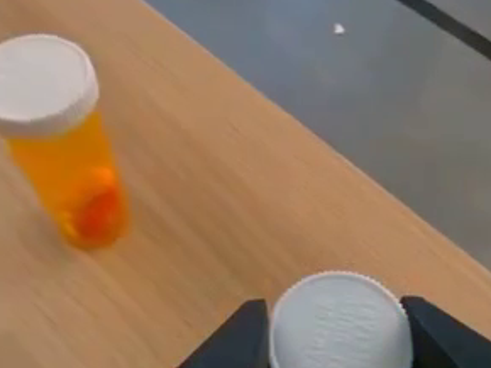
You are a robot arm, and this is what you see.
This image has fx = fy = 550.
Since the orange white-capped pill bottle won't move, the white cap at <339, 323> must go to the left in the image to meet it.
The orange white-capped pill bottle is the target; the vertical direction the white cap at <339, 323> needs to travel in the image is up.
